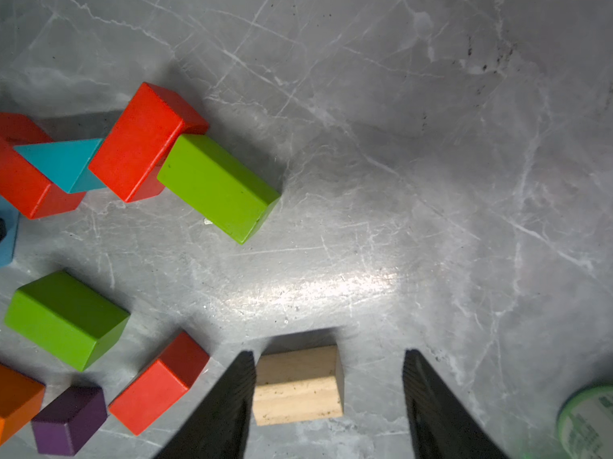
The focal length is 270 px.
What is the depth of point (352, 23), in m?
0.157
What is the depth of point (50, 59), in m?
0.174
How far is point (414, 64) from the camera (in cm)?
15.9
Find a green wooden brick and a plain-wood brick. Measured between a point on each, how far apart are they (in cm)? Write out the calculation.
Green wooden brick: at (217, 185), depth ≈ 15.1 cm
Plain-wood brick: at (297, 384), depth ≈ 17.5 cm
Difference in the image plane ≈ 12.6 cm
Depth difference = 17.5 - 15.1 = 2.4 cm
Total distance = √(difference in the image plane² + depth difference²) = √(12.6² + 2.4²) = 12.8 cm
